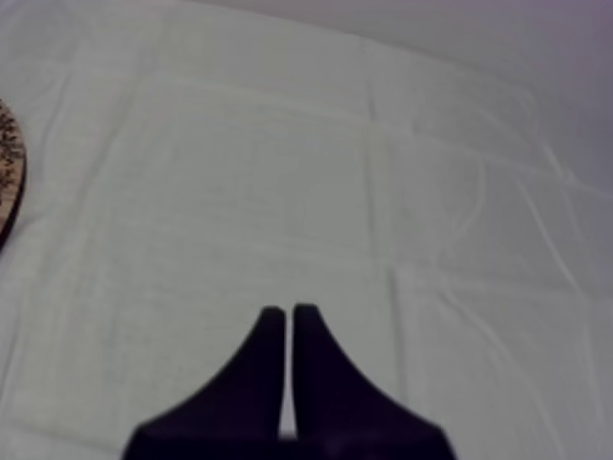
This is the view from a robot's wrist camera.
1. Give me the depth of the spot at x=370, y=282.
34.5cm
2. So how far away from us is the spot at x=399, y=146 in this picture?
46.2cm
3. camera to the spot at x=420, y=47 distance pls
61.8cm
